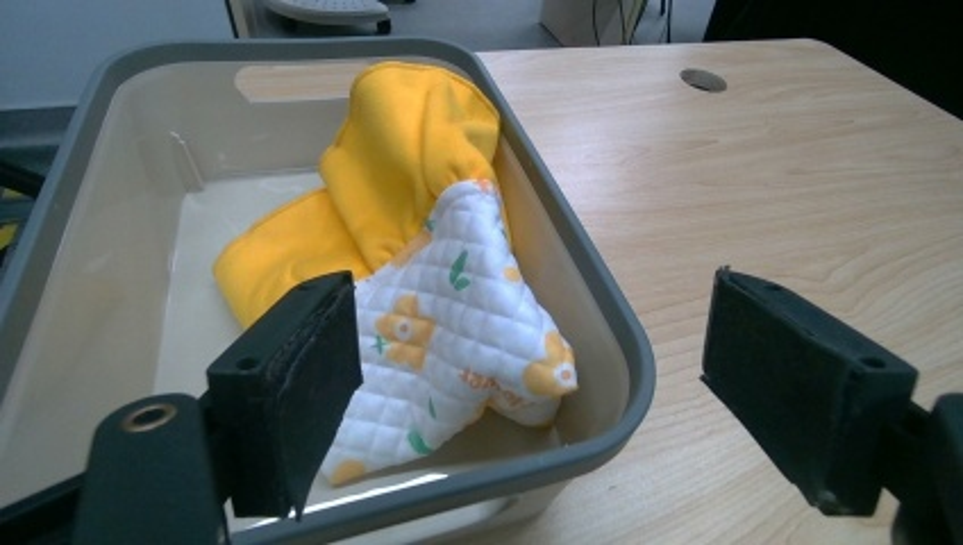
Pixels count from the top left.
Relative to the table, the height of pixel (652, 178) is 0.00 m.
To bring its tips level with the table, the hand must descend 0.13 m.
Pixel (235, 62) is 0.08 m above the table.
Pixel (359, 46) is 0.08 m above the table.
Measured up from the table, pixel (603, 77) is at 0.00 m.
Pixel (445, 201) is 0.09 m above the table.
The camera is 0.22 m above the table.
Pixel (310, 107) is 0.05 m above the table.
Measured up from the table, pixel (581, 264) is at 0.08 m.
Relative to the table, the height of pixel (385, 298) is 0.05 m.
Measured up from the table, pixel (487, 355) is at 0.07 m.
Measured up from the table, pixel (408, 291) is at 0.06 m.
